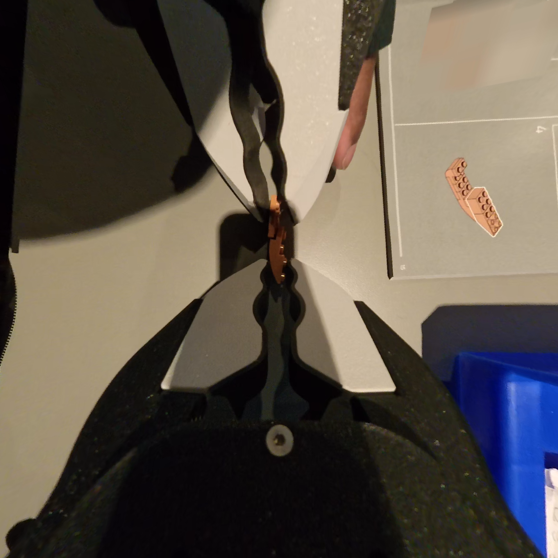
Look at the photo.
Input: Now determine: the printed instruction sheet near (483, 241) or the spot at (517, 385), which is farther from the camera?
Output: the printed instruction sheet near (483, 241)
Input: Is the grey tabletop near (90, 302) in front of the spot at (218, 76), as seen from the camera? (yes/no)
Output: no
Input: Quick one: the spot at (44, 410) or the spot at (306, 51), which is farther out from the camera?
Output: the spot at (44, 410)
